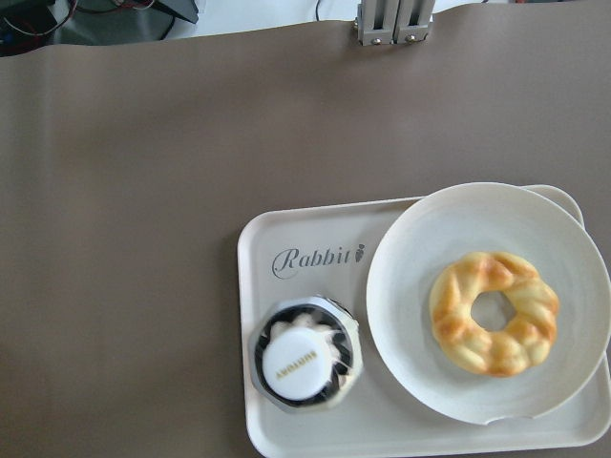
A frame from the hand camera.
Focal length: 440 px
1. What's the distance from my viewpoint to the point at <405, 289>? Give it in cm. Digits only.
39.4
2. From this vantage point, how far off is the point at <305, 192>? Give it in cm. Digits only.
42.1
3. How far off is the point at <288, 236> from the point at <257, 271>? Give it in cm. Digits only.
4.4
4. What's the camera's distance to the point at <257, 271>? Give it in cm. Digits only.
41.1
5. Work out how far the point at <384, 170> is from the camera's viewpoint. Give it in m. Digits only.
0.418
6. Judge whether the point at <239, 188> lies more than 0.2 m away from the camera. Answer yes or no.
yes
